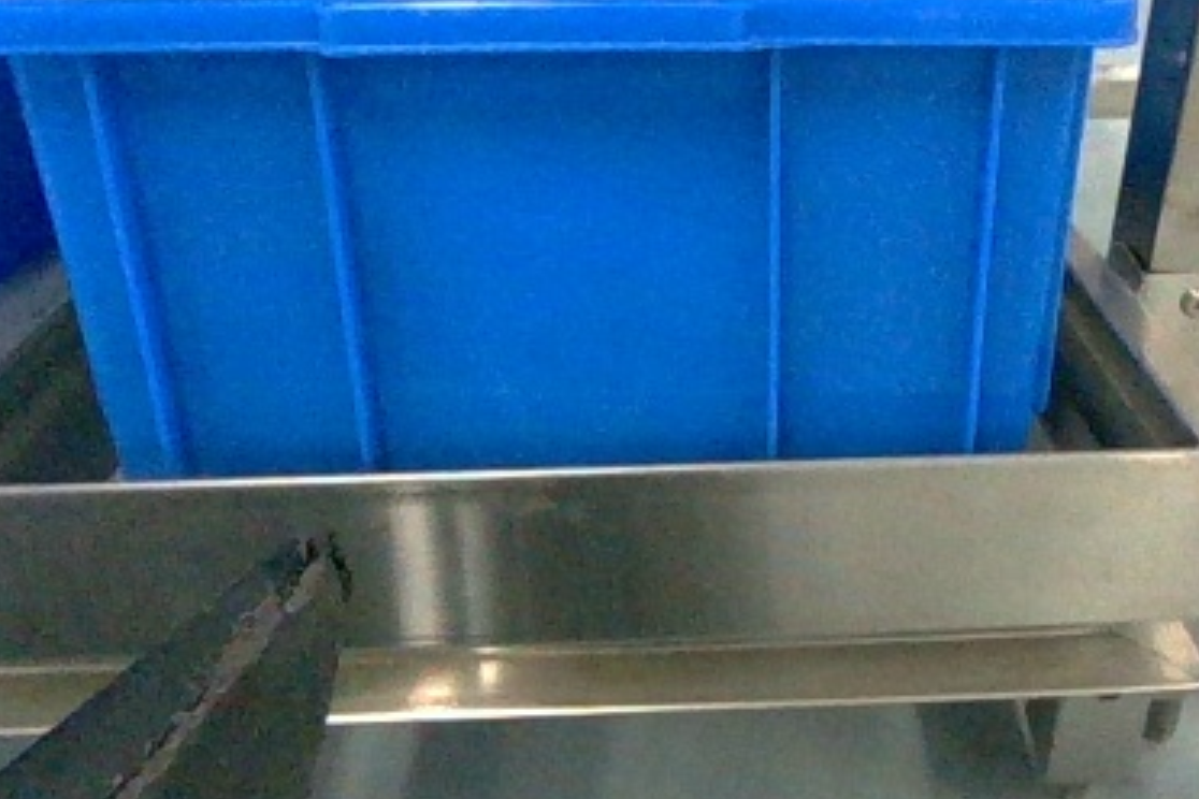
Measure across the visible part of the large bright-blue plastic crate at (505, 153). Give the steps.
Actual size ≈ 31.4 cm
Edges: (44, 168), (1082, 136)
Size in pixels = √((1082 − 44)² + (168 − 136)²) = 1038 px
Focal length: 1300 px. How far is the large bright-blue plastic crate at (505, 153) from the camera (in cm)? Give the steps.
Distance = focal length × actual size / size in pixels = 1300 × 31.4 / 1038 = 39.3 cm
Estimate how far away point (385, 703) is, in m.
0.431
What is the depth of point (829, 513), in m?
0.417
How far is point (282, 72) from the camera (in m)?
0.372
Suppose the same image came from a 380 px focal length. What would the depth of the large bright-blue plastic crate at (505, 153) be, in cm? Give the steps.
Distance = focal length × actual size / size in pixels = 380 × 31.4 / 1038 = 11.5 cm
